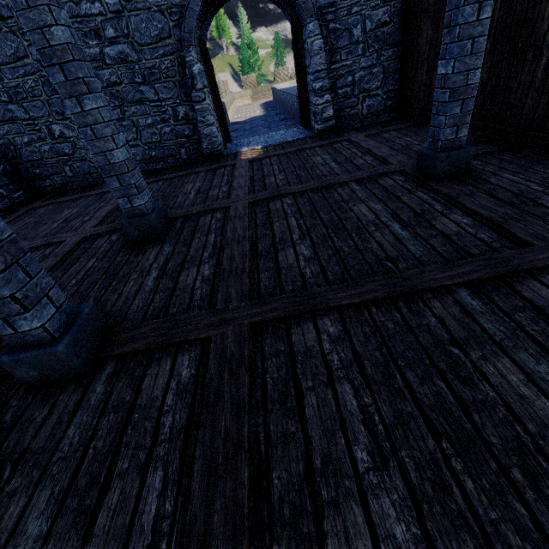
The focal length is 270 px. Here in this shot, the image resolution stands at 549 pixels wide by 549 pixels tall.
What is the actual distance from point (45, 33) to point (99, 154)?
1203 millimetres

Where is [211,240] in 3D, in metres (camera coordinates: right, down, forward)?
(-0.89, -0.48, 3.88)

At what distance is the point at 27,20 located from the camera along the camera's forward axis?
282cm

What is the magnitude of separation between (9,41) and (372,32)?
29.0 ft

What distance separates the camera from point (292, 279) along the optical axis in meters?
2.81

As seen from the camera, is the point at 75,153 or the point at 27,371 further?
the point at 75,153

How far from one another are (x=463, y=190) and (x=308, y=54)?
19.5ft

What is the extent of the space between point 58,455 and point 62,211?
671cm

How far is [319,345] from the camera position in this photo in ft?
6.89

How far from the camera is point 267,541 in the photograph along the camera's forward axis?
4.15 ft

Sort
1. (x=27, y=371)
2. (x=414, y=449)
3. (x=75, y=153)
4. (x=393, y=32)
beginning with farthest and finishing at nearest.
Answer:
(x=75, y=153), (x=393, y=32), (x=27, y=371), (x=414, y=449)

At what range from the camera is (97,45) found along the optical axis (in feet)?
22.0

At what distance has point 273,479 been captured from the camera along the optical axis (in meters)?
1.46

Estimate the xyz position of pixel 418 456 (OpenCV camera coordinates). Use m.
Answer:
(0.74, 0.94, 1.42)

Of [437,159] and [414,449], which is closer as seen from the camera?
[414,449]

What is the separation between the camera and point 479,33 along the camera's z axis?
10.4ft

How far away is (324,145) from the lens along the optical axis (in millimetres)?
7105

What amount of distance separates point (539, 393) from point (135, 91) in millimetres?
9507

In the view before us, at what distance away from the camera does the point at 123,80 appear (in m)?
7.13

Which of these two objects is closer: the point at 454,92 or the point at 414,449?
the point at 414,449

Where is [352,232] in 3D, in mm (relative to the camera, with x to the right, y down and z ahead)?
(958, -518, 3350)

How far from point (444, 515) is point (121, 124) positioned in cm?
976

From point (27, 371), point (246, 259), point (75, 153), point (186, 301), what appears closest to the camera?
point (27, 371)
